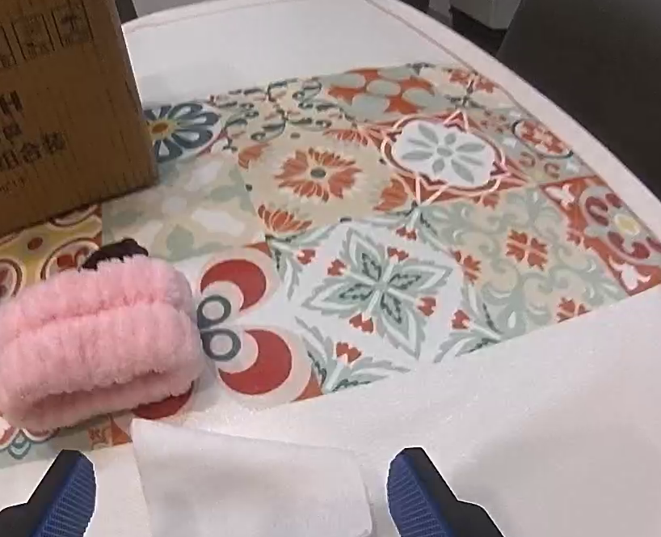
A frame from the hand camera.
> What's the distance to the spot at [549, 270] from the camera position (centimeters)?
25.8 cm
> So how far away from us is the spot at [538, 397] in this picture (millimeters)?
206 mm
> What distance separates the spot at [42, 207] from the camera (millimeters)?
273 mm
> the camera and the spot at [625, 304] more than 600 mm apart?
no
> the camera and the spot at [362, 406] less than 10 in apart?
yes
